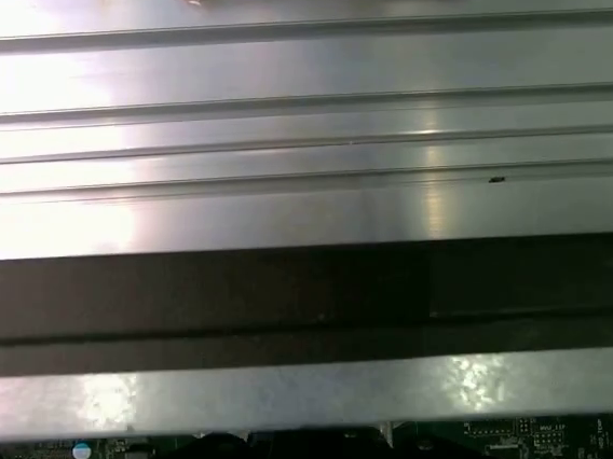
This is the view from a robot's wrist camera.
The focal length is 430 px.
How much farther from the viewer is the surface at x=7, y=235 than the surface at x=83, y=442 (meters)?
Along the depth axis, the surface at x=7, y=235 lies beyond the surface at x=83, y=442 by 0.041 m.
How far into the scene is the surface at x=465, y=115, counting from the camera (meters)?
The depth of the surface at x=465, y=115 is 0.229 m.
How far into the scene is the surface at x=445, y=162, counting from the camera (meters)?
From where the picture was taken, the surface at x=445, y=162 is about 0.230 m away.
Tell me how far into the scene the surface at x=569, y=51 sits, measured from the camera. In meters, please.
The distance from the camera to the surface at x=569, y=51 is 0.231 m.
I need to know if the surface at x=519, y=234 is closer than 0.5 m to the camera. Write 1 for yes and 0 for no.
1
